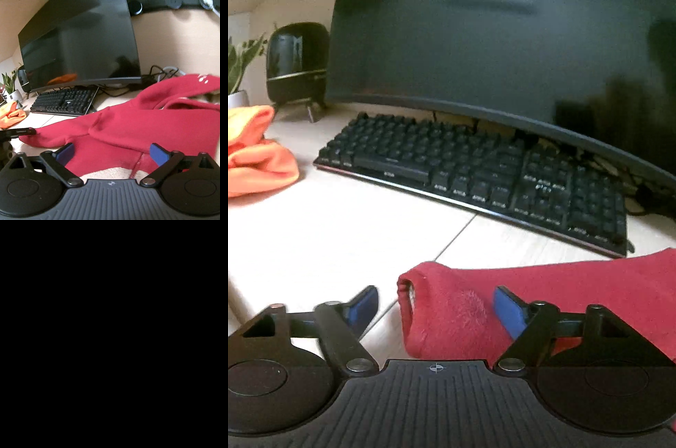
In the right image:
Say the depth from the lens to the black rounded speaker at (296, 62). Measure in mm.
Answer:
515
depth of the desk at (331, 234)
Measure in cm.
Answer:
25.0
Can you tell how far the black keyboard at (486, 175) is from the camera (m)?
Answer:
0.314
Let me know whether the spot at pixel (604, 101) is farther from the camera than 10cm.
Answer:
Yes.
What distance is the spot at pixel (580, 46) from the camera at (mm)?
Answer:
223
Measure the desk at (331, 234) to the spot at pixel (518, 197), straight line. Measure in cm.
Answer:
21.5
